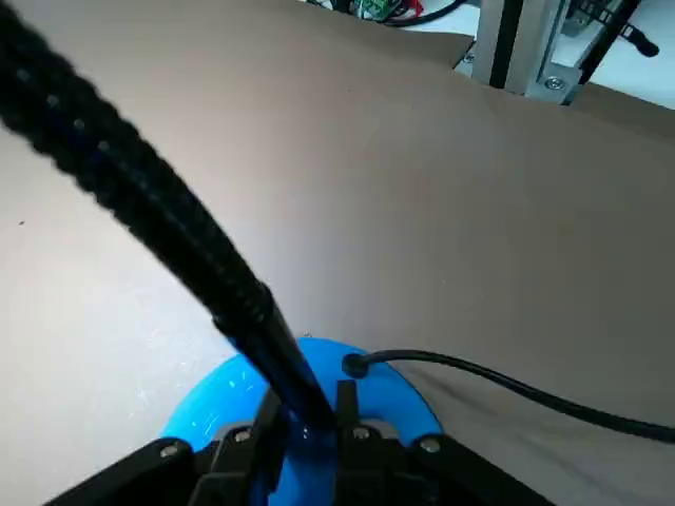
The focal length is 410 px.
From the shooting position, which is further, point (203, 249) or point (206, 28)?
point (206, 28)

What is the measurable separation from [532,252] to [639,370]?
0.070 meters

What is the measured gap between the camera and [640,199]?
21.8 centimetres

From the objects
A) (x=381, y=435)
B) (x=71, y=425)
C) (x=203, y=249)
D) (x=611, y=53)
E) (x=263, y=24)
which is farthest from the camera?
(x=263, y=24)

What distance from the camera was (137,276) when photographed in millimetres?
248

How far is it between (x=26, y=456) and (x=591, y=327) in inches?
11.20

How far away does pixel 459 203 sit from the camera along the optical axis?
0.235 metres

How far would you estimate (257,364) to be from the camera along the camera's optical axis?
87 millimetres

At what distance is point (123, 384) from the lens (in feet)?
0.707

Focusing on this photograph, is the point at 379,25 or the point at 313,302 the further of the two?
the point at 379,25

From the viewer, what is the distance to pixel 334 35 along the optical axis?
334 millimetres

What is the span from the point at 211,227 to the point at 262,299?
18mm

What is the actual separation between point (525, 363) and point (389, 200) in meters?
0.115

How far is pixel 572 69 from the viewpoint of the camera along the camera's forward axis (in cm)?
26.4

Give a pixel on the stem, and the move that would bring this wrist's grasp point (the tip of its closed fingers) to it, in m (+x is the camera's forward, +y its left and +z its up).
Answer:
(173,227), offset (-0.099, 0.014, 0.058)

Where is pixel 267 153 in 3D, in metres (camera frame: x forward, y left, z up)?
(0.280, 0.049, 0.070)

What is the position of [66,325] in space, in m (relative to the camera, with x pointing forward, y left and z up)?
(0.239, 0.161, -0.042)

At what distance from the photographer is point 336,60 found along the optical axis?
31.7 centimetres
